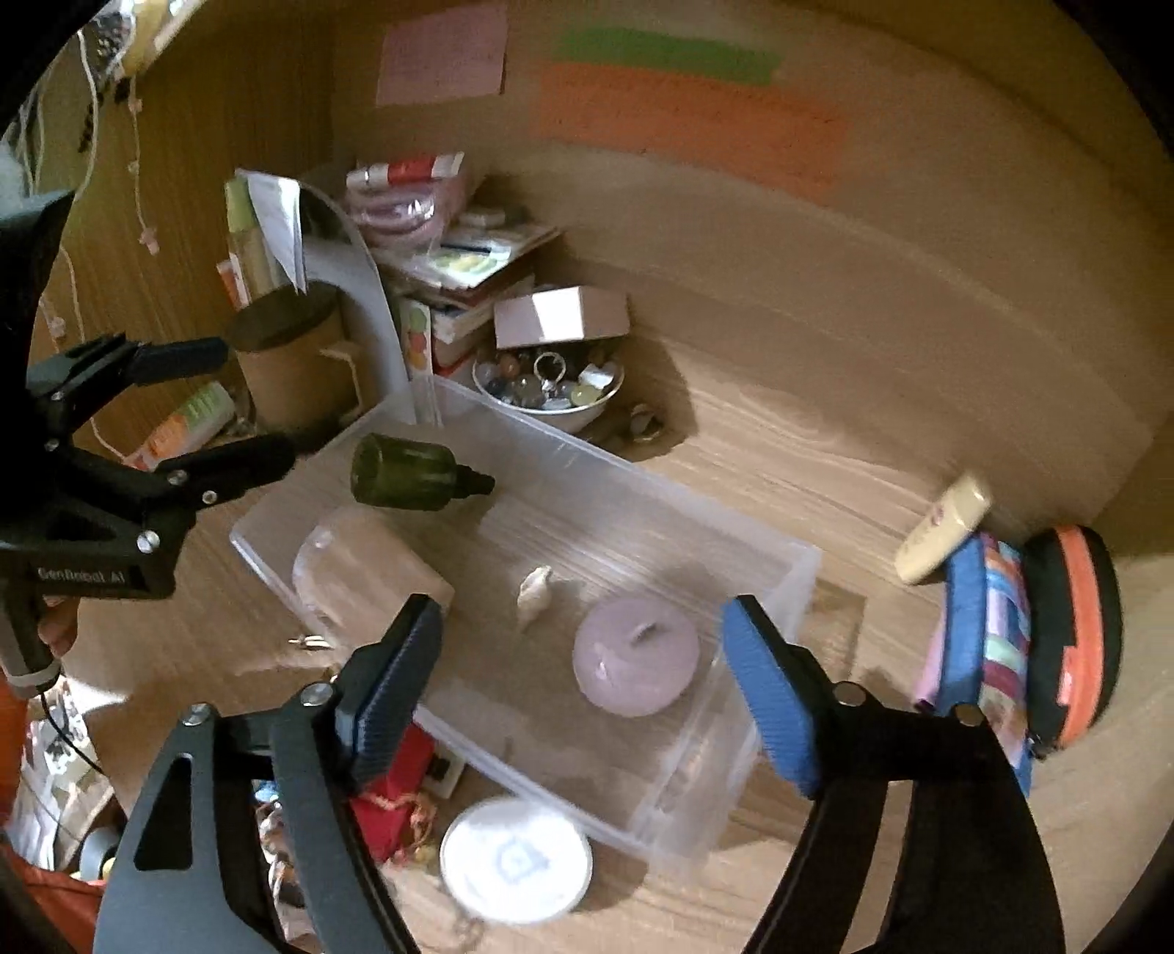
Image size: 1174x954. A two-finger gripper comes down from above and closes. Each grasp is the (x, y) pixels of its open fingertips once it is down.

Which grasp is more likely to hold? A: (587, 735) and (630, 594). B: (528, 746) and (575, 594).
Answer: A

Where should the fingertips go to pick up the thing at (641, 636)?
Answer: [[560, 652], [697, 677]]

